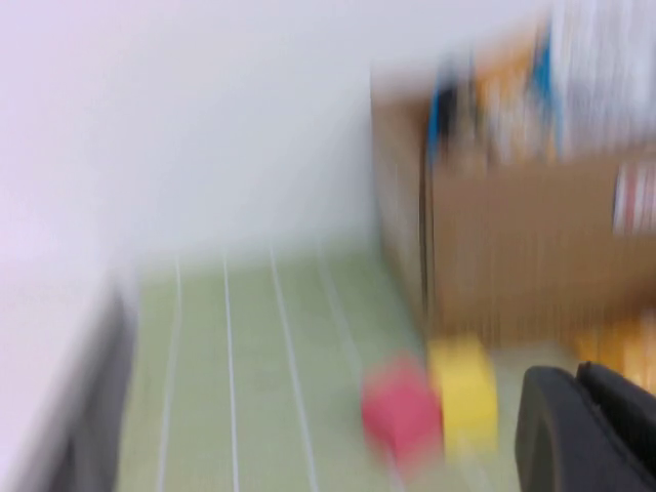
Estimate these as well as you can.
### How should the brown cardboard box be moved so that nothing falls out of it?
Keep it upright and level

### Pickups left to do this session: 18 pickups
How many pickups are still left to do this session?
There are 18 pickups left to do this session.

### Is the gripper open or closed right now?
It's open

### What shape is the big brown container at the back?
It is a rectangular box.

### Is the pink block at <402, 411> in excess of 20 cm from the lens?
Yes

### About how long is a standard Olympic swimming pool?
50 metres

